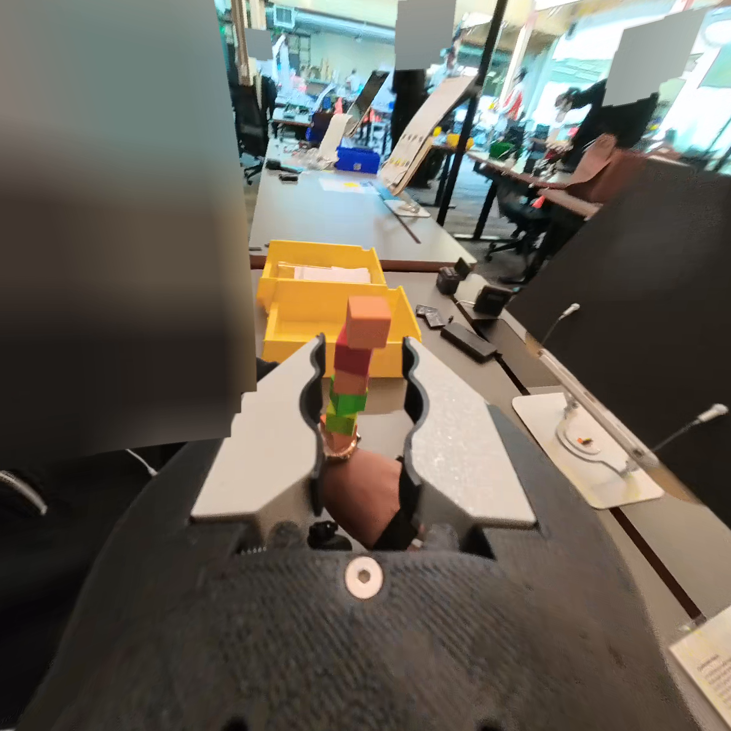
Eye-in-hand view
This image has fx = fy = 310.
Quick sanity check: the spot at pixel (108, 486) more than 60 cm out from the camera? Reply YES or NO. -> NO
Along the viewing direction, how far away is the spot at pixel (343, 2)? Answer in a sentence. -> The spot at pixel (343, 2) has a depth from the camera of 433 cm.
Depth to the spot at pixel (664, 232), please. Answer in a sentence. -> The photo places the spot at pixel (664, 232) at a depth of 42 cm.
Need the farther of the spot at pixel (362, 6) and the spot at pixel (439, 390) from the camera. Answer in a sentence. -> In terms of distance to the camera, between the spot at pixel (362, 6) and the spot at pixel (439, 390) the larger belongs to the spot at pixel (362, 6).
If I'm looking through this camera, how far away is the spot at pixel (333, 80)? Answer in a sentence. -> The distance from the camera to the spot at pixel (333, 80) is 471 cm.
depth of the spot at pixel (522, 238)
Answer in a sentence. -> The z-distance from the camera to the spot at pixel (522, 238) is 295 cm.
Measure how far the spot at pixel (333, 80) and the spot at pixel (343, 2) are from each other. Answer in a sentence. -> distance from the spot at pixel (333, 80) to the spot at pixel (343, 2) is roughly 86 cm
